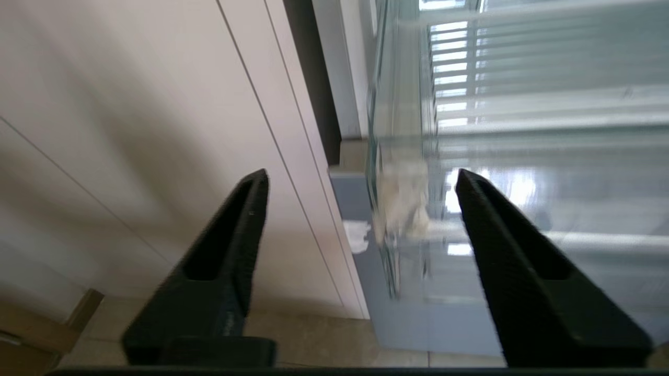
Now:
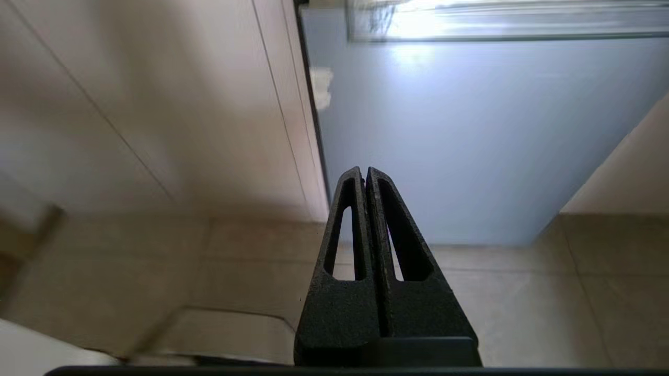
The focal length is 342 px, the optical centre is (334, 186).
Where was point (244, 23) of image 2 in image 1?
[269, 162]
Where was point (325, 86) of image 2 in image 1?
[362, 236]
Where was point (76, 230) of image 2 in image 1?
[112, 314]
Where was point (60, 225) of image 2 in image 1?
[98, 309]
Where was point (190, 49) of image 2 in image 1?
[213, 183]
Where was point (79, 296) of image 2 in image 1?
out of view
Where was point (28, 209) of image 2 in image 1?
[67, 299]
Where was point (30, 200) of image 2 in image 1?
[70, 289]
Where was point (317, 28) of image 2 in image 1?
[351, 189]
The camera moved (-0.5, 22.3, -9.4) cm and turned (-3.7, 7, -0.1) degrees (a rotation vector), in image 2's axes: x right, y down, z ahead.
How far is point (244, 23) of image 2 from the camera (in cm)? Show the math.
In image 1: (269, 162)
Lens distortion: small
Corrected for the turn = (269, 162) rotated by (3.7, -7, 0.1) degrees = (224, 138)
Disparity in y = 138 − 23 = 115 px
Pixels from centre = 138 − 186 = -48 px
Depth = (focal length × move down − pixels from centre × move ahead) ÷ disparity = (342 × 22.3 − (-48) × (-9.4)) ÷ 115 = (7626.6 − 451.2) ÷ 115 = 7175.4 ÷ 115 = 62.4 cm
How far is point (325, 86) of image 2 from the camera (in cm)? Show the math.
In image 1: (362, 236)
Lens distortion: small
Corrected for the turn = (362, 236) rotated by (3.7, -7, 0.1) degrees = (320, 214)
Disparity in y = 214 − 86 = 128 px
Pixels from centre = 214 − 186 = 28 px
Depth = (focal length × move down − pixels from centre × move ahead) ÷ disparity = (342 × 22.3 − 28 × (-9.4)) ÷ 128 = (7626.6 − (-263.2)) ÷ 128 = 7889.8 ÷ 128 = 61.6 cm
